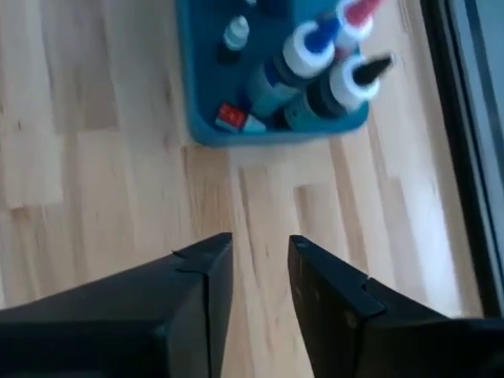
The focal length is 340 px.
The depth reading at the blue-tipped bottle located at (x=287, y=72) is 21 cm.
